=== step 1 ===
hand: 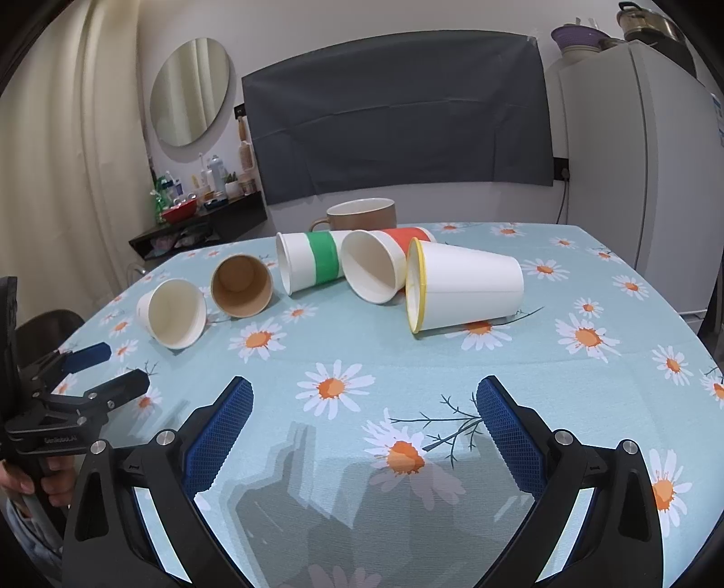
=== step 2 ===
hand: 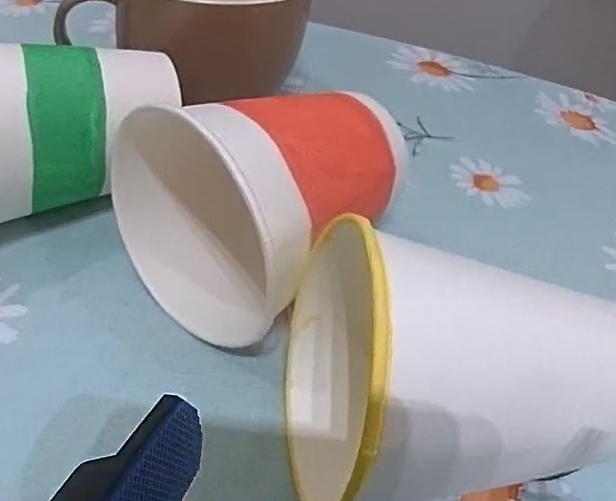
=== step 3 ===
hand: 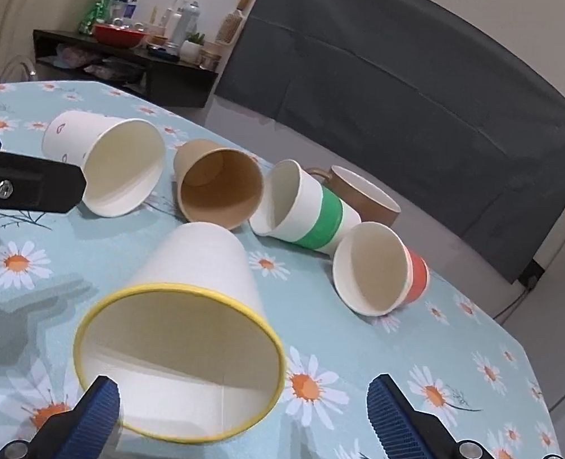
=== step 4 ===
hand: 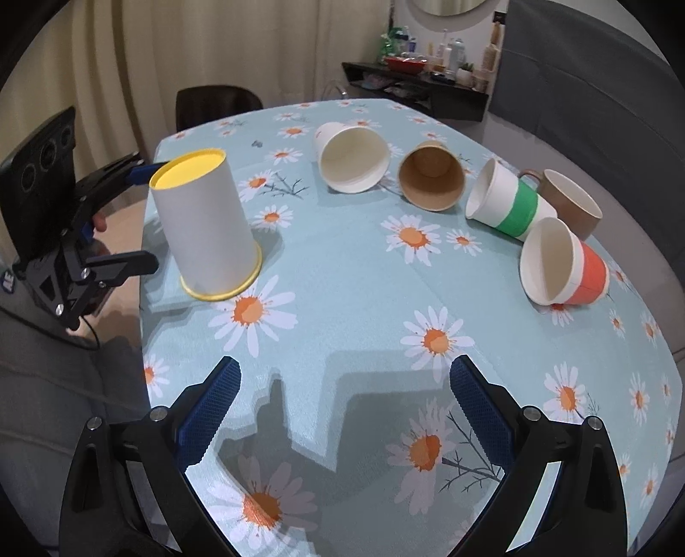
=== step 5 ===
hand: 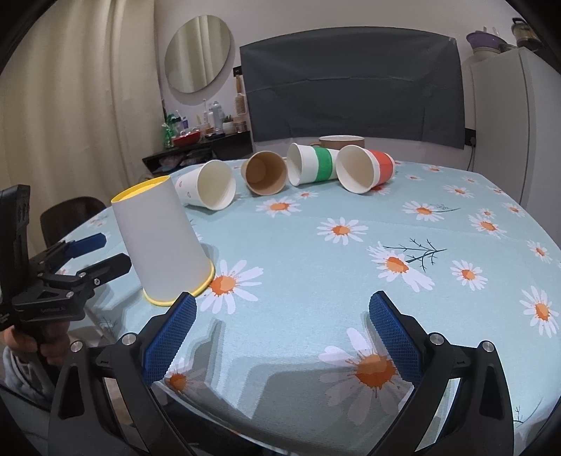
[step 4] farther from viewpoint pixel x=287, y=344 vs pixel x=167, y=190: pixel x=287, y=344
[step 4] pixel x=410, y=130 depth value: 0.42 m
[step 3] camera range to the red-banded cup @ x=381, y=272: 0.29 m
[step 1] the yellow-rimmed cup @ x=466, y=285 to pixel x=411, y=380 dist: 0.08 m
